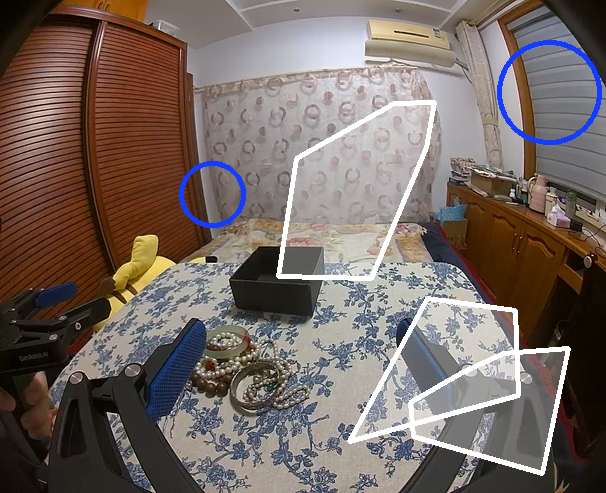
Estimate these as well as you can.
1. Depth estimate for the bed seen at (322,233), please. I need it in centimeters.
145 centimetres
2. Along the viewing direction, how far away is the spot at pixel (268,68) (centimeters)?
172 centimetres
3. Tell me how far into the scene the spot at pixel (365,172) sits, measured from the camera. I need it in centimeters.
203 centimetres
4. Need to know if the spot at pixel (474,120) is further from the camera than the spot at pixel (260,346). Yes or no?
yes
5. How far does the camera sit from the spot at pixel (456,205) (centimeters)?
168 centimetres
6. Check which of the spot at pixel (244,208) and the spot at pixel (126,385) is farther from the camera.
the spot at pixel (244,208)
